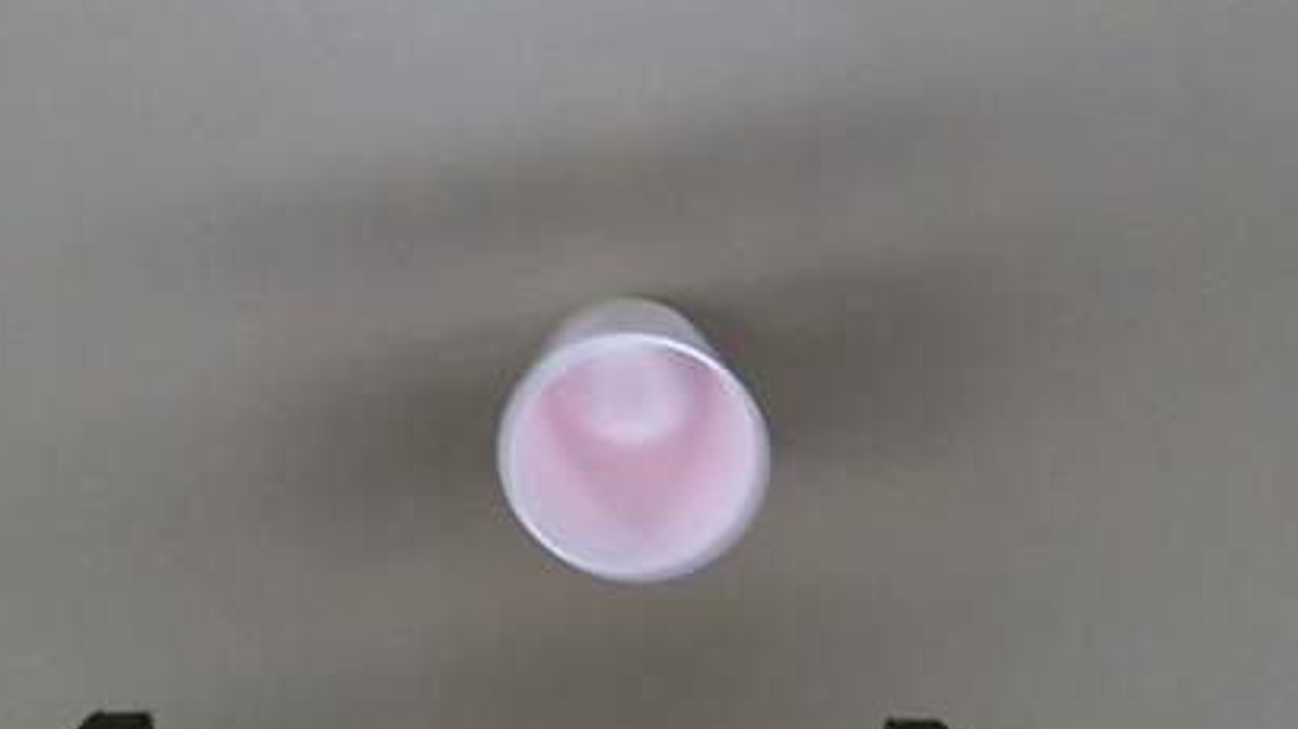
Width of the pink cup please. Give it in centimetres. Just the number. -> 8.2
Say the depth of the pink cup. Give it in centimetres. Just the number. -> 43.1
